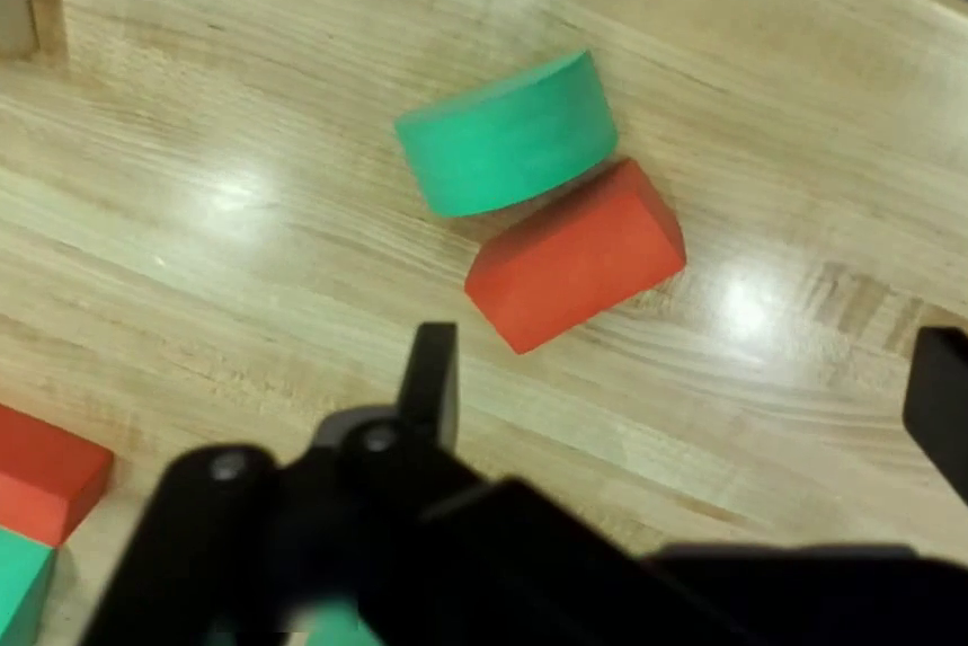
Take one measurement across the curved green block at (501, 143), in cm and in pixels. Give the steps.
Physical span ~ 7.7 cm
Edges: (414, 175), (608, 105)
Span in pixels = sqrt((608 - 414)**2 + (175 - 105)**2) = 206 px
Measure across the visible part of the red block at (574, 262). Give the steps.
Physical span ~ 4.8 cm
Edges: (544, 206), (602, 311)
Span in pixels = sqrt((602 - 544)**2 + (311 - 206)**2) = 120 px
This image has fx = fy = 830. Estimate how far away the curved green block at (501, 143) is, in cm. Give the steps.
Depth = focal length * physical span / span in pixels = 830 * 7.7 / 206 = 31.0 cm
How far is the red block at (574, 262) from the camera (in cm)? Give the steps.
Depth = focal length * physical span / span in pixels = 830 * 4.8 / 120 = 33.2 cm
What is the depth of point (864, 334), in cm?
34.6
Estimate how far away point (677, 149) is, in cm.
32.2
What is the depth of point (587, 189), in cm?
32.0
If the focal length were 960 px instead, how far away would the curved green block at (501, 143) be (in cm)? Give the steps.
Depth = focal length * physical span / span in pixels = 960 * 7.7 / 206 = 35.9 cm
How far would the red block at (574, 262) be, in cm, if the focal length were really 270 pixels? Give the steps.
Depth = focal length * physical span / span in pixels = 270 * 4.8 / 120 = 10.8 cm
